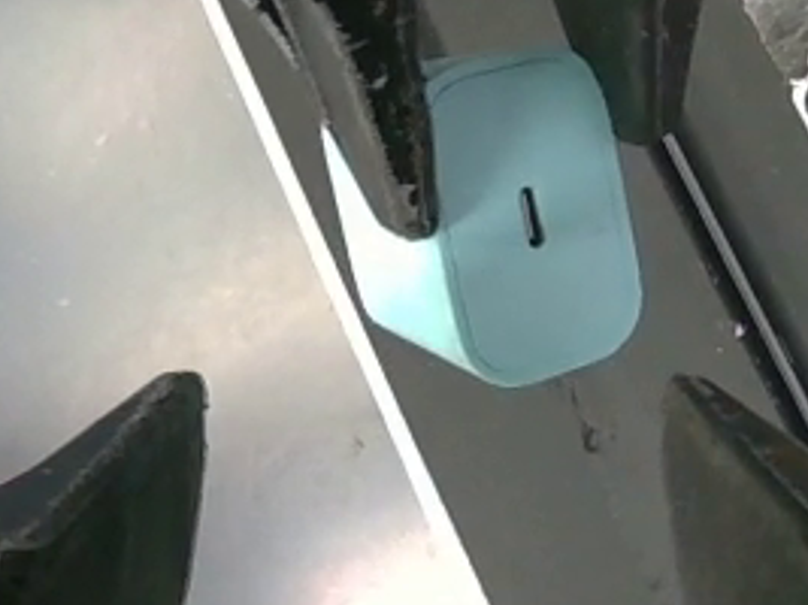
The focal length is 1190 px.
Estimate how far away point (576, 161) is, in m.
0.153
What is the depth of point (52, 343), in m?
0.497
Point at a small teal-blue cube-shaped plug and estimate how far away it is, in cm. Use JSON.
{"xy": [525, 288], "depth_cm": 15.3}
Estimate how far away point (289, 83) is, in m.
0.414
